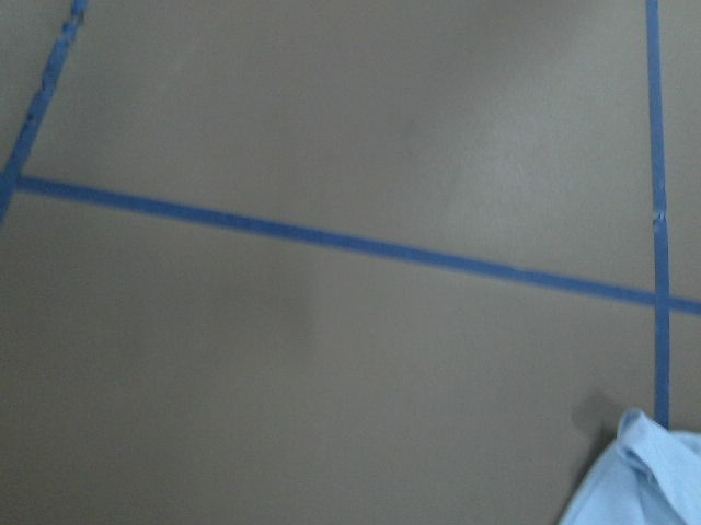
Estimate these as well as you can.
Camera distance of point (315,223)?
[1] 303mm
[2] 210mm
[1]
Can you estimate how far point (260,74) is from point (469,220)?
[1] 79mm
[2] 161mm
[2]
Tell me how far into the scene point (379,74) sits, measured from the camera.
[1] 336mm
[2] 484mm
[1]
